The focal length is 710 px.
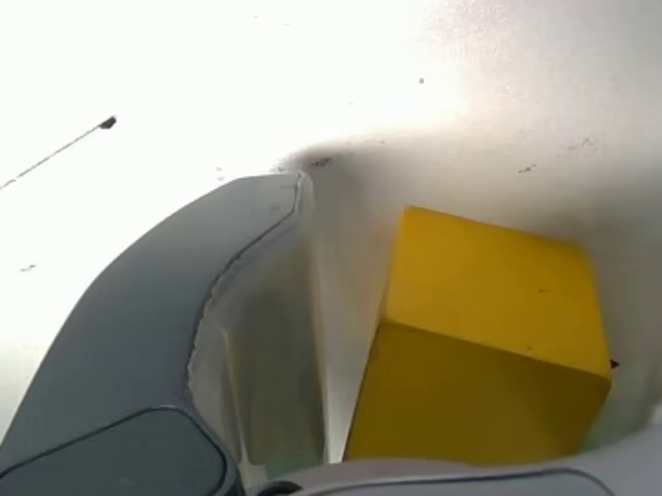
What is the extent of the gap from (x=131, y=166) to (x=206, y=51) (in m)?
0.034

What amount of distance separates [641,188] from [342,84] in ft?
0.203

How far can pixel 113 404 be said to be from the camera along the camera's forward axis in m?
0.075

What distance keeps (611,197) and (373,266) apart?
5.2 centimetres

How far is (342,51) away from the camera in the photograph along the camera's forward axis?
137mm

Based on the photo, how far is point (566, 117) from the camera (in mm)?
136

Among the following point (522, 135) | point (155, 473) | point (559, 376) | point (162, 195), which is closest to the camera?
point (155, 473)

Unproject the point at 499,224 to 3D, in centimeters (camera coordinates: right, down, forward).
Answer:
(3.5, -0.5, 15.1)

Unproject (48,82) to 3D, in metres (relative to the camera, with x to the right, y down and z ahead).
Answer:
(-0.062, -0.036, 0.153)

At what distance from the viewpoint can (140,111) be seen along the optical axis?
152mm

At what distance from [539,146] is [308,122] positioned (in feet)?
0.151

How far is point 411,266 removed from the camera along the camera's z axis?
134 millimetres

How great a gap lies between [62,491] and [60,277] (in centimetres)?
12.5

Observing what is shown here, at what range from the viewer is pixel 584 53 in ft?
0.424

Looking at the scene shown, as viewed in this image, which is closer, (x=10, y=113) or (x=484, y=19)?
(x=484, y=19)

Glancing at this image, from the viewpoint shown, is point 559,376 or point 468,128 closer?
point 559,376

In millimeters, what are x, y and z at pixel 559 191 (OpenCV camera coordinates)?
(46, -11, 144)

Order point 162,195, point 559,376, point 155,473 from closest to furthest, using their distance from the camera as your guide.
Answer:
point 155,473 → point 559,376 → point 162,195

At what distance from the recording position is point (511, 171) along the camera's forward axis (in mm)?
144

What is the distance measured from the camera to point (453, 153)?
5.68 inches

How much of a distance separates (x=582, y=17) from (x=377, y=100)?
4.0 centimetres

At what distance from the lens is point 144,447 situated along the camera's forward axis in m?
0.070

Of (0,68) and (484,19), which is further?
(0,68)
